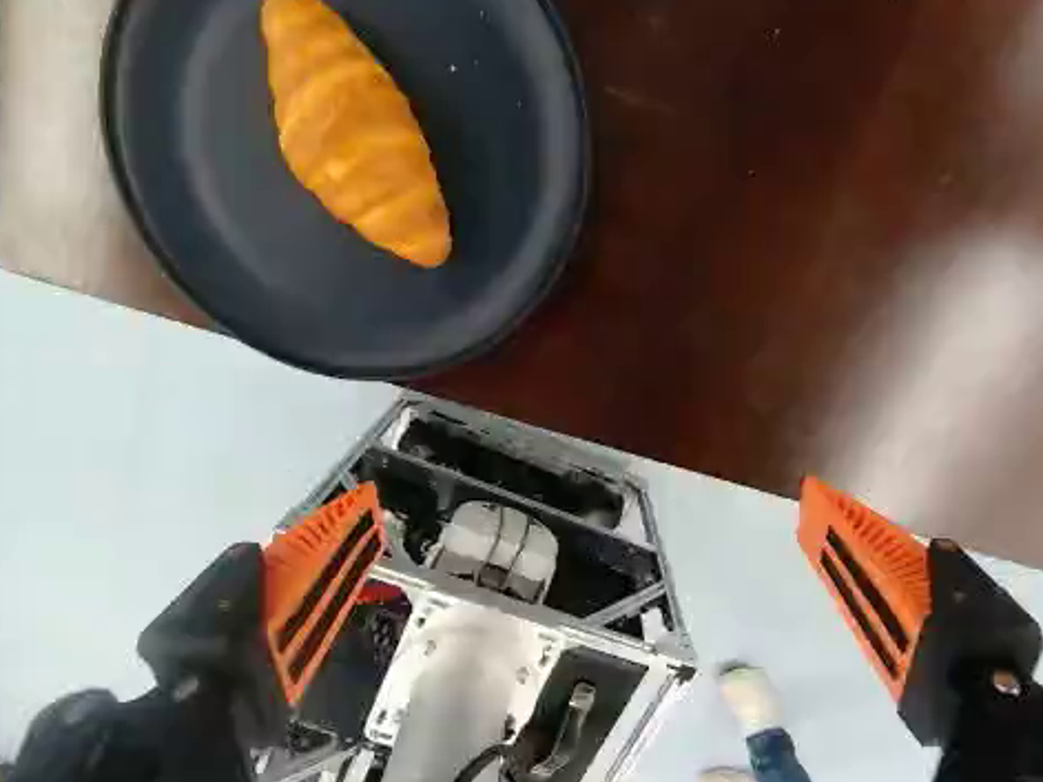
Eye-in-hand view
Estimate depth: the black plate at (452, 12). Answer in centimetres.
27 centimetres
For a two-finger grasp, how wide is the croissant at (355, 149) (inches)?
3 inches
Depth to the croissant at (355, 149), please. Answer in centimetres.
25 centimetres
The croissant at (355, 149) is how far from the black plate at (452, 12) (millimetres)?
91 millimetres
